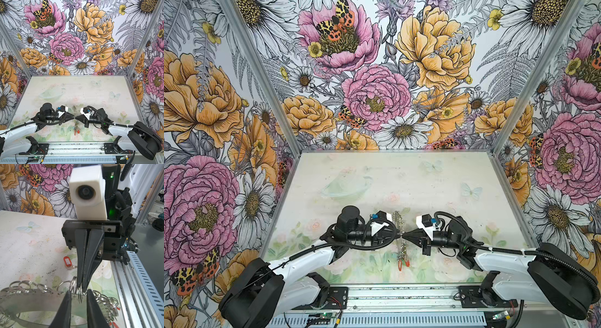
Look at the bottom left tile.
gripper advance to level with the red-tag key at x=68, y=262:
219 millimeters.
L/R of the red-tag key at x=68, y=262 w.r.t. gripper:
Left.
